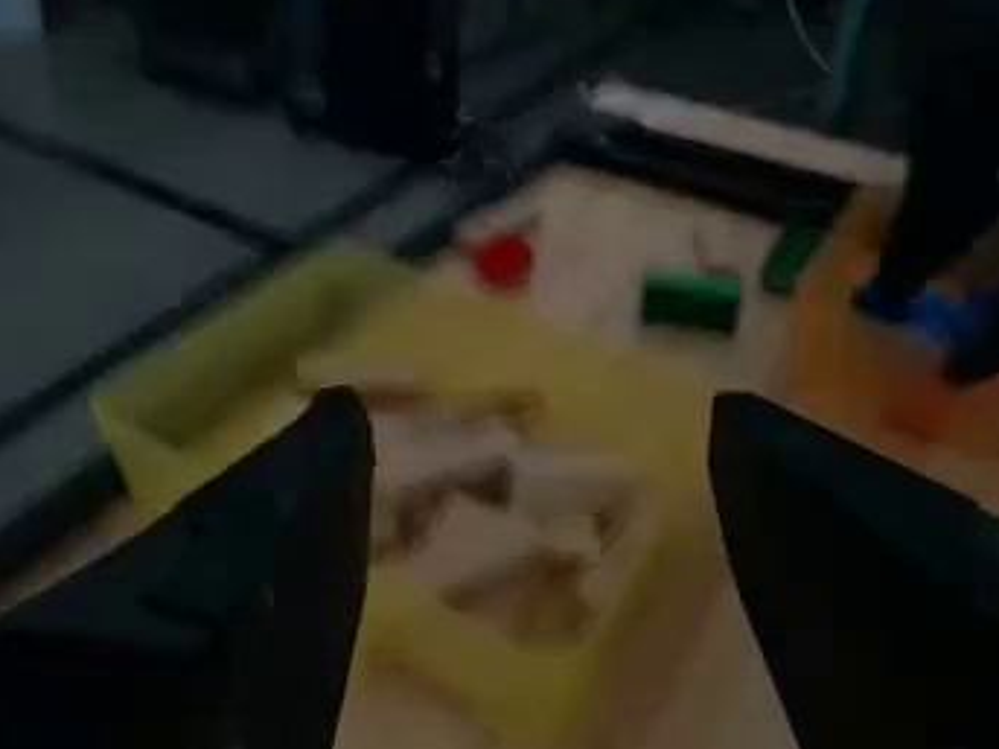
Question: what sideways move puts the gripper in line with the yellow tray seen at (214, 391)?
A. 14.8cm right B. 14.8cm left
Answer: B.

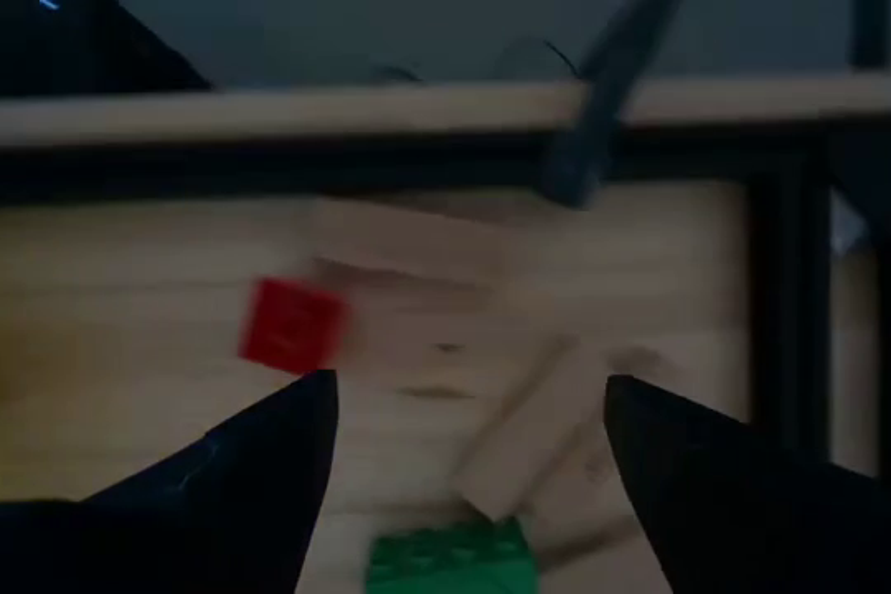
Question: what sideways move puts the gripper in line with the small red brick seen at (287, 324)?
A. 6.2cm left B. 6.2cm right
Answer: A.

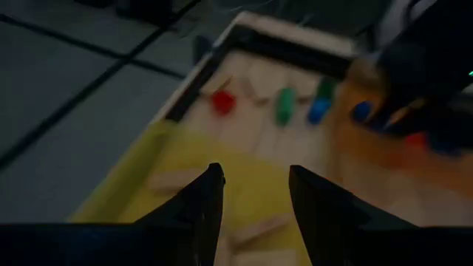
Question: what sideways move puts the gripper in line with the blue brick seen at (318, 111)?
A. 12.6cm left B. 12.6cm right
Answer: B.

